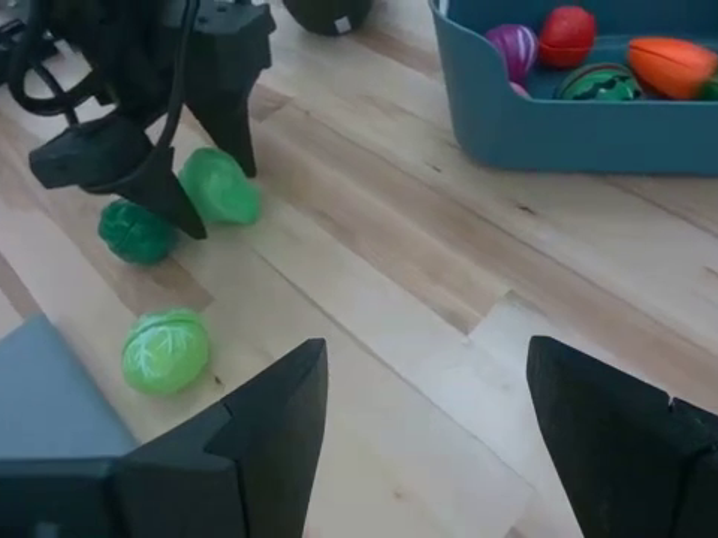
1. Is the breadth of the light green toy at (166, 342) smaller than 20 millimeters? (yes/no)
no
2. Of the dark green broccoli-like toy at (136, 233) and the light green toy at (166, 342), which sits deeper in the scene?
the dark green broccoli-like toy
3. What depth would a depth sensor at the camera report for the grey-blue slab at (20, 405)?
289 millimeters
